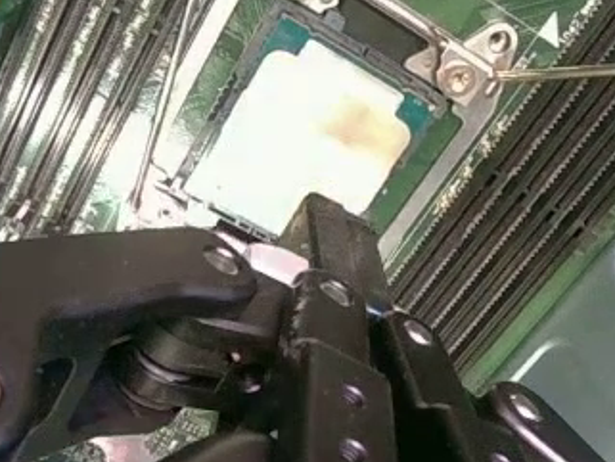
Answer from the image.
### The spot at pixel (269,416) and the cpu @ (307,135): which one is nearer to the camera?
the spot at pixel (269,416)

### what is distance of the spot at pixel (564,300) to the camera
229 millimetres

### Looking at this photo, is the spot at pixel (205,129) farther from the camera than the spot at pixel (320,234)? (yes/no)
yes

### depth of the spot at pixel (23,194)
205 millimetres

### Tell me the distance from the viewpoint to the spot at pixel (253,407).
102 millimetres

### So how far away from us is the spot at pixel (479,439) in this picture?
98 millimetres

